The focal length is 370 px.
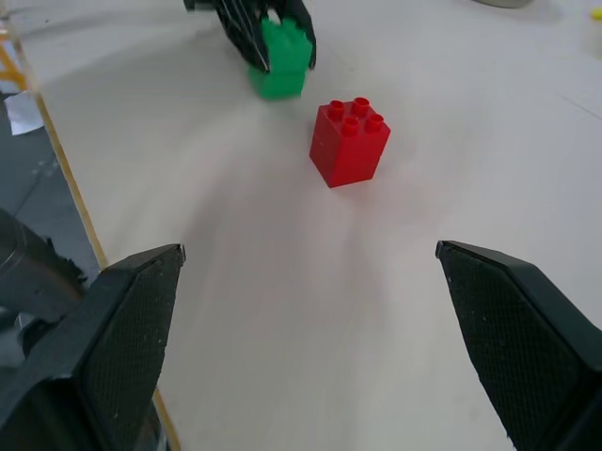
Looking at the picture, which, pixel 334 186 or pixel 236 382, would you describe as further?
pixel 334 186

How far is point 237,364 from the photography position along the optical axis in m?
0.161

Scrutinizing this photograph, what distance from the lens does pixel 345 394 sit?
0.156 metres

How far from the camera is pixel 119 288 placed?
0.227 feet

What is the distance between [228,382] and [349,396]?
2.03 inches

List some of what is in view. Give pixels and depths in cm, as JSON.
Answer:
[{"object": "red cube", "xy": [351, 142], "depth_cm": 20.5}]

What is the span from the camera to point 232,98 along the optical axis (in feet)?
0.935

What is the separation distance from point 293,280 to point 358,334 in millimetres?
42

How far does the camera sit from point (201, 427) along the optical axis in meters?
0.144

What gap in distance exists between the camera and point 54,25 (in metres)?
0.321

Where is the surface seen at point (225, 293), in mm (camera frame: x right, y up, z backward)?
(-34, -34, -182)

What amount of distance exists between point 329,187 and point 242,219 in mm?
60

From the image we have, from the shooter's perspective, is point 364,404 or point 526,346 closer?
point 526,346

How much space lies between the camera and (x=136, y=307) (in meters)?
0.072

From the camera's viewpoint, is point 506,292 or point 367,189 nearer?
point 506,292

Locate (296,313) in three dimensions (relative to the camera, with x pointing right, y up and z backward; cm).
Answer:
(0.1, -4.3, -17.9)

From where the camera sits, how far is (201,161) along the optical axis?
24.0 cm

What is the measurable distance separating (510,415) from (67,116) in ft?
0.965
